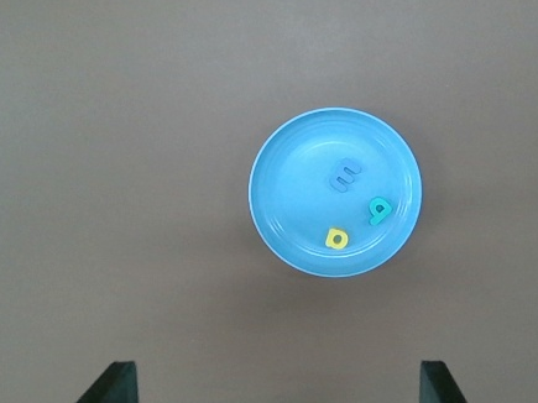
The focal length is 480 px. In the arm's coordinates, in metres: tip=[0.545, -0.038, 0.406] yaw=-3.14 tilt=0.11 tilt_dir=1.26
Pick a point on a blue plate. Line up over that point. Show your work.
Blue plate: pixel (335, 184)
Where the gripper would land: (313, 178)
Gap right in the picture ≈ 0.026 m
Gap up in the picture ≈ -0.008 m
Picture right, in the arm's axes = (cos(yaw), sin(yaw)) = (cos(-3.14), sin(-3.14)) = (-1.000, -0.002)
Picture up, in the arm's axes = (-sin(yaw), cos(yaw)) = (0.002, -1.000)
Move = gap right × picture right + gap up × picture up = 0.026 × (-1.000, -0.002) + (-0.008) × (0.002, -1.000) = (-0.026, 0.008) m
New position = tip + move = (0.545, -0.038) + (-0.026, 0.008) = (0.519, -0.030) m
Distance to move = √((-0.026)² + 0.008²) = 0.027 m
Lined up to begin with (within 0.02 m)? 0.027 ≥ 0.02, so no
